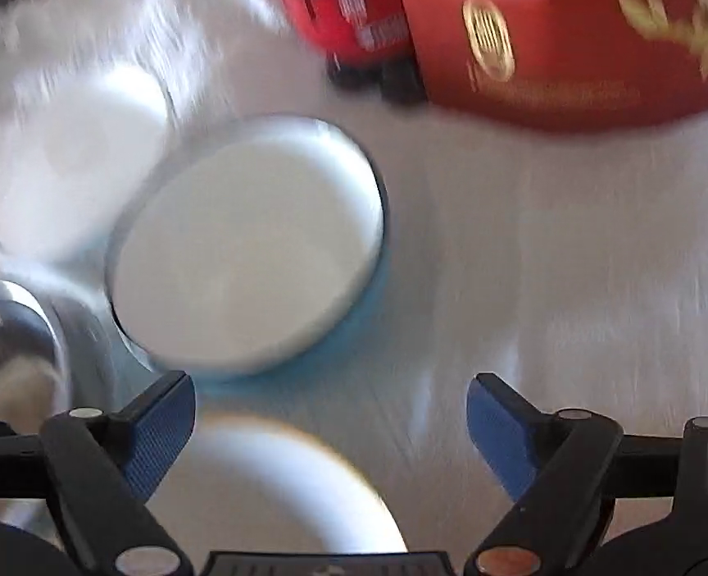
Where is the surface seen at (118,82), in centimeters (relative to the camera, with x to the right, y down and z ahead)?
(-15.0, -12.9, 35.6)

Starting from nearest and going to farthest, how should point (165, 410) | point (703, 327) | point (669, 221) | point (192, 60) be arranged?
point (165, 410) → point (703, 327) → point (669, 221) → point (192, 60)

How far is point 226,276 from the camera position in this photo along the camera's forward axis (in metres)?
0.311

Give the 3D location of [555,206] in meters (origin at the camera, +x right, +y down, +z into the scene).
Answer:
(0.107, -0.042, 0.313)

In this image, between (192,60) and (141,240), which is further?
(192,60)

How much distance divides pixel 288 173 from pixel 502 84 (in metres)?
0.126

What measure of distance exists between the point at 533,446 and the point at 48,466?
78 mm

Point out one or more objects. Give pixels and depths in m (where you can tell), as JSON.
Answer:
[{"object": "white cloth", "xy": [609, 276], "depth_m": 0.284}, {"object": "white plate", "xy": [273, 490]}]

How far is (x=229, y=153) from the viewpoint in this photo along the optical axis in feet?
1.007

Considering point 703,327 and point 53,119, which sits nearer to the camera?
point 703,327

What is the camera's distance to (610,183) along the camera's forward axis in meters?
0.310

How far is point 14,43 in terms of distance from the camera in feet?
1.444

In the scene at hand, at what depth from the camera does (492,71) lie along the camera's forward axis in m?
0.312

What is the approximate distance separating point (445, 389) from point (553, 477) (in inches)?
7.97

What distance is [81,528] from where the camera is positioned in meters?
0.062

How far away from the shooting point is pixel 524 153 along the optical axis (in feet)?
1.097

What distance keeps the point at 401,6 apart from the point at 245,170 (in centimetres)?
12.2

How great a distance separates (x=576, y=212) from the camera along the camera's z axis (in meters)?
0.307
